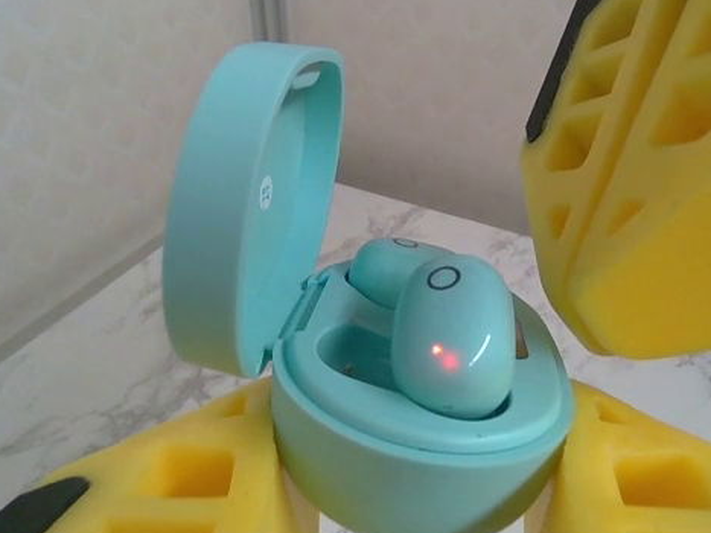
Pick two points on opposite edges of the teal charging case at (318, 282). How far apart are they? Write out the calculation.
Physical span ≈ 5.5 cm
Edges: (192, 118), (505, 526)
Apparent span = √((505 − 192)² + (526 − 118)²) = 514 px
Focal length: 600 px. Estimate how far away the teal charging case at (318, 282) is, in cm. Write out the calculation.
Distance = focal length × physical span / apparent span = 600 × 5.5 / 514 = 6.4 cm
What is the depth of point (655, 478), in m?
0.07
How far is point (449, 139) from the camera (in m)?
0.79
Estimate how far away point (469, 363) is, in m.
0.06
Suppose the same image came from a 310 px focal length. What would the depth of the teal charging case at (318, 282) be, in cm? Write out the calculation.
Distance = focal length × physical span / apparent span = 310 × 5.5 / 514 = 3.3 cm
